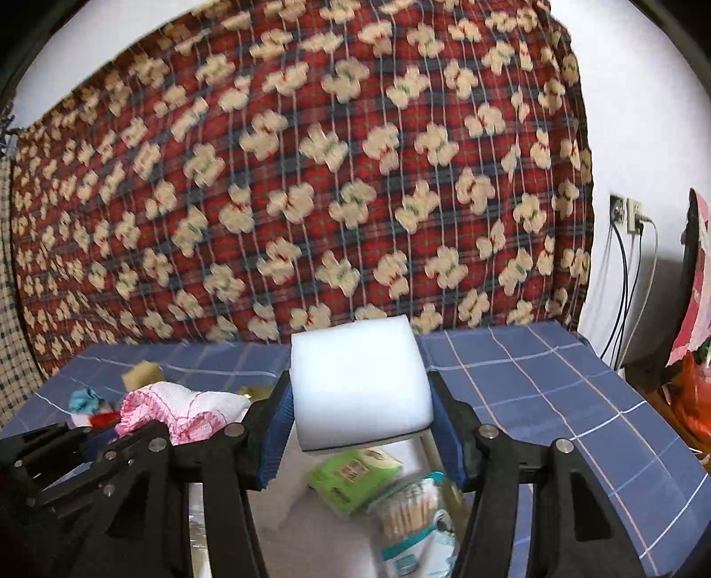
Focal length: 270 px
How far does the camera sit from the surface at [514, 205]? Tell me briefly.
404 mm from the camera.
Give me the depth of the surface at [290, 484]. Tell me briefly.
Approximately 205 mm.
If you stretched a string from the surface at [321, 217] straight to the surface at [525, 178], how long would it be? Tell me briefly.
Roughly 371 mm in a straight line.
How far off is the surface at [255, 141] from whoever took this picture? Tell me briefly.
Approximately 338 mm.
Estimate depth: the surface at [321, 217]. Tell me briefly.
402 mm from the camera.
